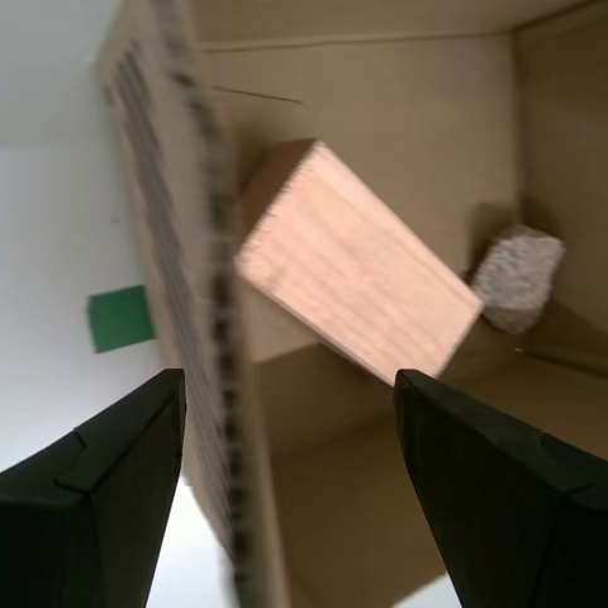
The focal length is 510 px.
Prompt: Answer with the object that is smaller in real life, the rock or the wooden block at pixel <328, 252>.
Response: the rock

Prompt: Keeping the wooden block at pixel <328, 252> where it is, which way must the rock be moved to reach it, right or left?
Response: left

